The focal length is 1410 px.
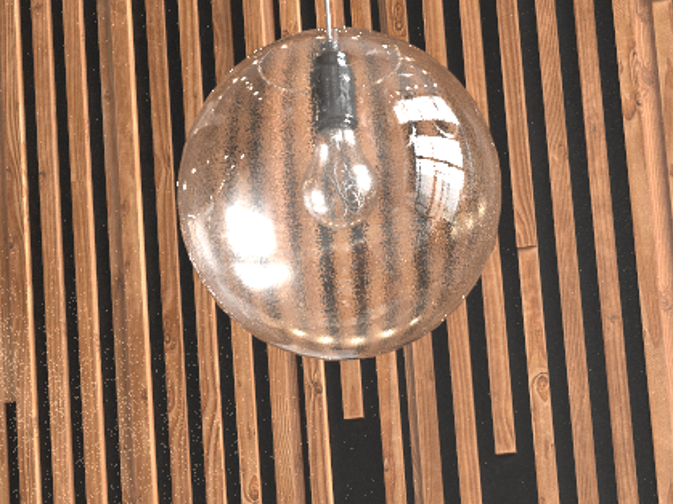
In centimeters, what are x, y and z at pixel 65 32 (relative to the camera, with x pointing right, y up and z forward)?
(-67, 53, 362)

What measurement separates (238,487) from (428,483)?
1.47ft

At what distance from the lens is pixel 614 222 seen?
319 centimetres

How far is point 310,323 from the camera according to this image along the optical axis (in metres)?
0.99

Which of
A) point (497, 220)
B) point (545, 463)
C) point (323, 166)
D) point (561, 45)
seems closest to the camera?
point (323, 166)

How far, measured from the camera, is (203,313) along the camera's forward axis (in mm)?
3341

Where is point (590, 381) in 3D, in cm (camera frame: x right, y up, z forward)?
(56, -28, 310)

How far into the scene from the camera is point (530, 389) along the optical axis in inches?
122

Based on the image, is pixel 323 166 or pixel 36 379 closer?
pixel 323 166

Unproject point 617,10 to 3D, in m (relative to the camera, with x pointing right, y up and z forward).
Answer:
(0.62, 0.52, 3.29)

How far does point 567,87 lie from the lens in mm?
3303

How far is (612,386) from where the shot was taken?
3073 mm

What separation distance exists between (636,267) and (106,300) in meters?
1.25

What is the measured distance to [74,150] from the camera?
3.53 meters

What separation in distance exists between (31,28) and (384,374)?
1.29 meters

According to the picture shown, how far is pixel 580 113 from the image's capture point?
328 cm

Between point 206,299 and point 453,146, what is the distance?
2400mm

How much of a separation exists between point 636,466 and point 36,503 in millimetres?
1402

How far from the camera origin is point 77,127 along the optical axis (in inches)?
139

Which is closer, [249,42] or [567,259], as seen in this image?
[567,259]

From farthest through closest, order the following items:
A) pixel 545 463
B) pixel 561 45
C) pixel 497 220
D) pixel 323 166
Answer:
pixel 561 45 → pixel 545 463 → pixel 497 220 → pixel 323 166

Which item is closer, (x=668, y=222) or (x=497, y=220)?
(x=497, y=220)

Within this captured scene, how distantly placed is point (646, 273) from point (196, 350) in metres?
1.05
